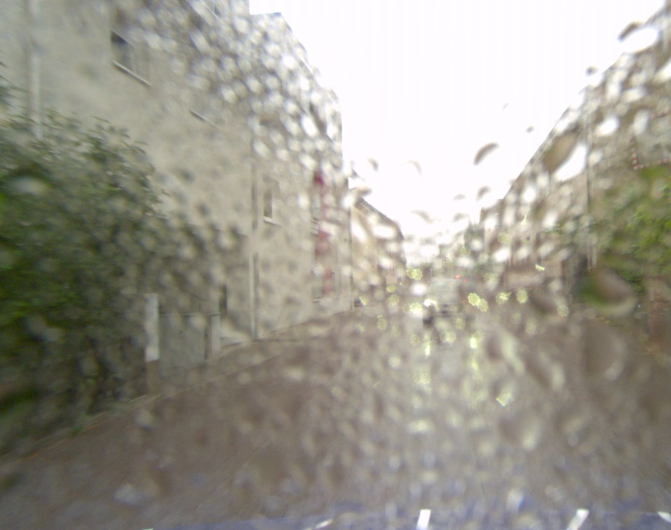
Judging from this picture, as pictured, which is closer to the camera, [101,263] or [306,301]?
[101,263]

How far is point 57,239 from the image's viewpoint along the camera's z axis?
518cm

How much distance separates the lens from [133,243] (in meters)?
5.75

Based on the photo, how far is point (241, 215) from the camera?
39.4 ft

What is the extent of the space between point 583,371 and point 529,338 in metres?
3.96

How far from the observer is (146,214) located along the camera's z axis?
542cm

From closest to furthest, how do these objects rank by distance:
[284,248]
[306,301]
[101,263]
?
[101,263], [284,248], [306,301]

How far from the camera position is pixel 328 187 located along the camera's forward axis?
19.1 m

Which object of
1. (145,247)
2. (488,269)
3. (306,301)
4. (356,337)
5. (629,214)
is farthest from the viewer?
(488,269)

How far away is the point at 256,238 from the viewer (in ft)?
41.3

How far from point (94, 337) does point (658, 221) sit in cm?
703

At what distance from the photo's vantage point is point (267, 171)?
533 inches

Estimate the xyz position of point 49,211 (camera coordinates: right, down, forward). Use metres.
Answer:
(-2.58, -0.49, 5.01)

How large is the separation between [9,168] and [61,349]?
1.71 metres

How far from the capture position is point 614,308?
11.0m

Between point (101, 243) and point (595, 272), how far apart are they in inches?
550

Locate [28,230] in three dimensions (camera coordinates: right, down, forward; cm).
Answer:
(-259, -29, 472)

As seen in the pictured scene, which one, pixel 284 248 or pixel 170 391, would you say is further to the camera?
pixel 284 248

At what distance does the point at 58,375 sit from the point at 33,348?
1.11 ft

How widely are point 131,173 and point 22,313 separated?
73.0 inches

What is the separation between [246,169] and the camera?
12306 millimetres

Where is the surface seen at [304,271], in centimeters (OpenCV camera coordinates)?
(-84, 23, 1603)

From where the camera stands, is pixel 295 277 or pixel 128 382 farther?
pixel 295 277
